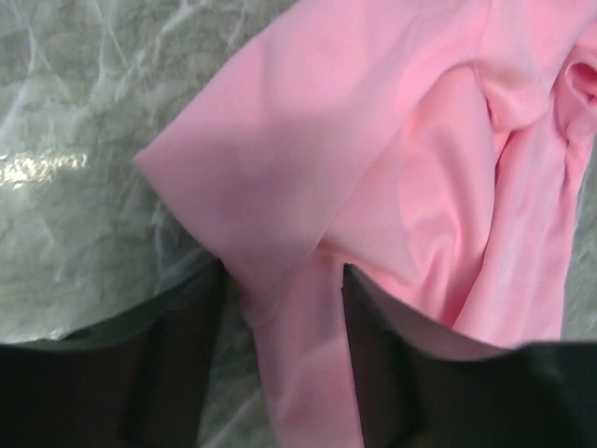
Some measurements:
Question: What's the depth of the point at 327,16 in this frame (inches)? Answer in a sentence.
Answer: That's 5.9 inches.

Question: Calculate the distance from the point at 197,142 to the point at 341,47. [inches] Tell me briefly.
Answer: Somewhere around 2.9 inches.

Question: Find the real distance, not the image one, between the point at 119,37 and the point at 415,354. [inches] Tell me briefly.
Answer: Looks like 5.5 inches.

Question: Looking at this photo, what's the depth of the point at 363,165 (inches)? Tell me briefly.
Answer: Around 6.2 inches.

Question: How far away from the viewer does the point at 375,175 sit (inches)? Answer in a sentence.
Answer: The point at 375,175 sits about 6.5 inches away.

Question: Is the camera more than 3 inches away from the point at 341,47?
Answer: yes

Question: Tell me the distance from the camera to the point at 415,354. [inches] Tell me briefly.
Answer: Roughly 2.4 inches from the viewpoint.

Question: What's the distance to the point at 197,142 from the camera position (inches)? Answer in a sentence.
Answer: The camera is 5.5 inches from the point at 197,142.

